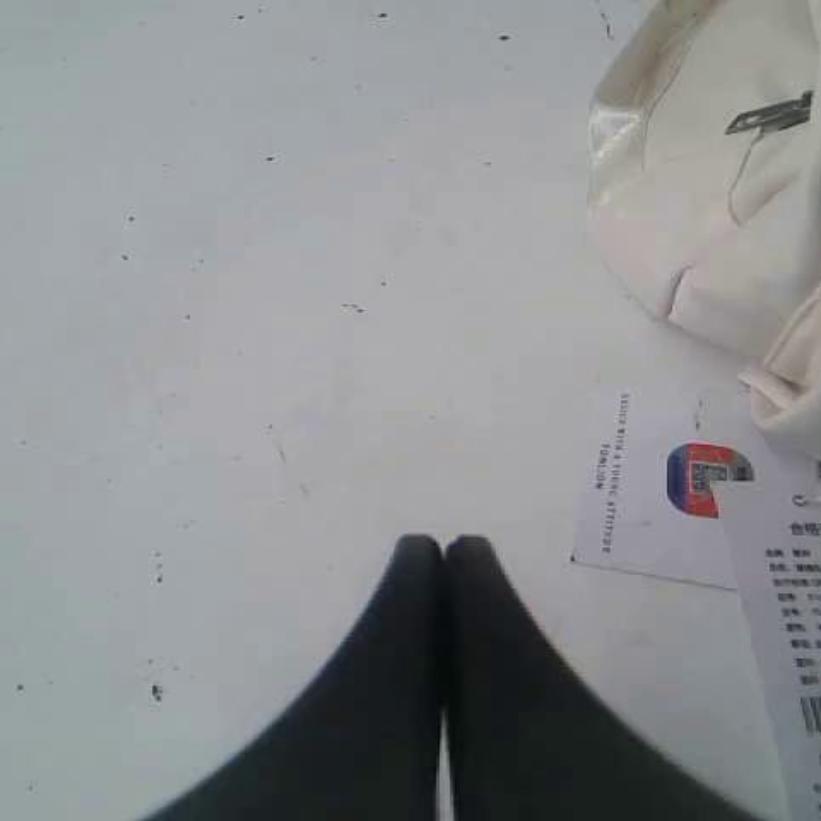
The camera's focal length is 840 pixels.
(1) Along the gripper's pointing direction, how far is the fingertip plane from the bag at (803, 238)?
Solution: 8.7 cm.
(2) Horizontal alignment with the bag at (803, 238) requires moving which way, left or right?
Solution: Right.
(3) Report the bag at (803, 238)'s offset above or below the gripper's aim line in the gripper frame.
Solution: Up by 3.3 cm.
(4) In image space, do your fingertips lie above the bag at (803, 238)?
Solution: No.
